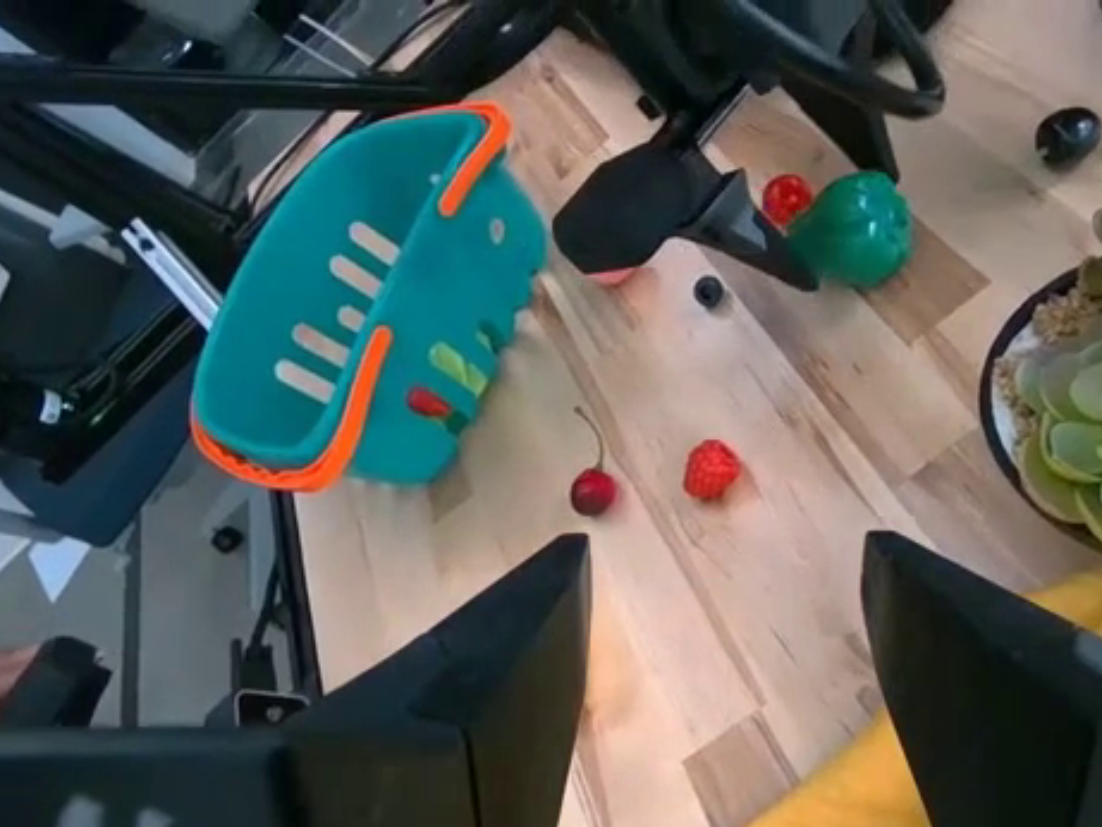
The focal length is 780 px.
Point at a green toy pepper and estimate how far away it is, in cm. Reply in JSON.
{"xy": [852, 235], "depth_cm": 33.1}
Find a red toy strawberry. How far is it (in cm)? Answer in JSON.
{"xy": [713, 467], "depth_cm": 34.5}
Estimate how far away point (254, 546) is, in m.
1.97
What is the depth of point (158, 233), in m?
0.61
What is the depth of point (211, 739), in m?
0.04
